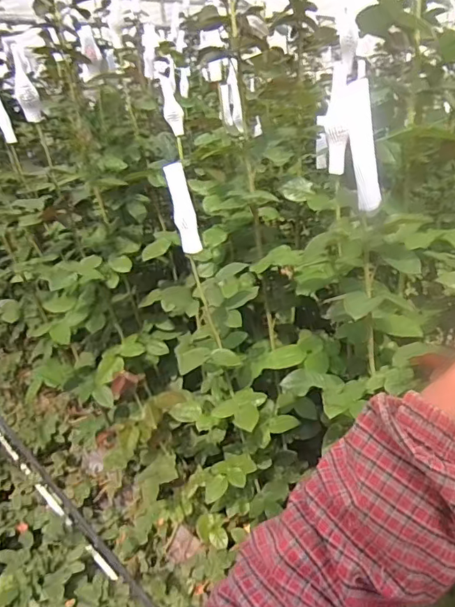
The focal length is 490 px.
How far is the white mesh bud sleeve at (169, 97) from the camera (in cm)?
85.3
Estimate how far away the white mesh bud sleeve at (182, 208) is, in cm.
55.4
